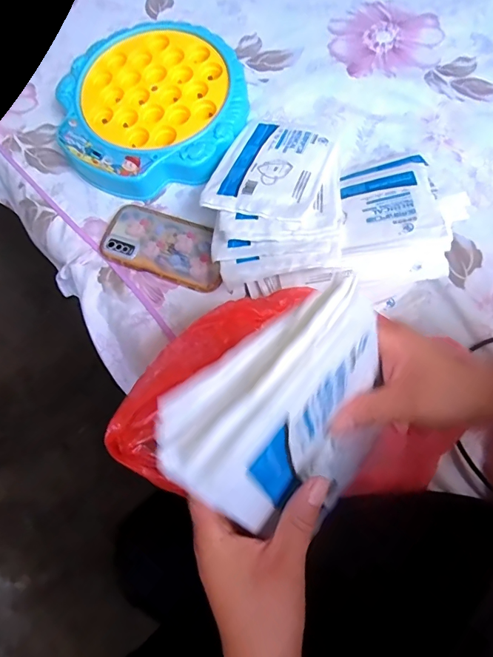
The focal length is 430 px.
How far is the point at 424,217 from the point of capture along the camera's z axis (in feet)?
1.471

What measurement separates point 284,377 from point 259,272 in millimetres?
271

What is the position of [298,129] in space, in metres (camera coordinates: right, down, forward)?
(0.070, -0.268, 0.576)

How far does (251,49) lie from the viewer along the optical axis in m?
0.653

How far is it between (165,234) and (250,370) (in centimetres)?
38.2

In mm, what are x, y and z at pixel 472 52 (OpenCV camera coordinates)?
(338, -413, 641)

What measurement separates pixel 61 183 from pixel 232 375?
51.8 centimetres

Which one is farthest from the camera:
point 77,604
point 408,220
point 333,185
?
point 77,604

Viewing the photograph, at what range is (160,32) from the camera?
2.029ft

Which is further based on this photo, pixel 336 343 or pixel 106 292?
pixel 106 292

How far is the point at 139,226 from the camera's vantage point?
558 millimetres

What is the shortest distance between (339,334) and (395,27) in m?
0.648

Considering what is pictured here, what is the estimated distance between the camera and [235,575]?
250 millimetres

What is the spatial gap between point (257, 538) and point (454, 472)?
0.915ft

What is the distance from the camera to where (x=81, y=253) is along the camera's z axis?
0.566 meters

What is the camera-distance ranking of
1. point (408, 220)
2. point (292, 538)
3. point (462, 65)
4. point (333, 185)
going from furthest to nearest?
point (462, 65) → point (333, 185) → point (408, 220) → point (292, 538)

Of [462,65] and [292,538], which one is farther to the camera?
[462,65]

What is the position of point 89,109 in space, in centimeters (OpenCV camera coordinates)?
(-22.0, -30.6, 60.1)

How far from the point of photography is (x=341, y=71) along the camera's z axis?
0.626 m

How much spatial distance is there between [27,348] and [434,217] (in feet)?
3.314

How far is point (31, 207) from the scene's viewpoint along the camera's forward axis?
1.989 ft

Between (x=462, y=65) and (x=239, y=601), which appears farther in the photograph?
(x=462, y=65)

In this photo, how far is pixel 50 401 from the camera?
104.1 centimetres
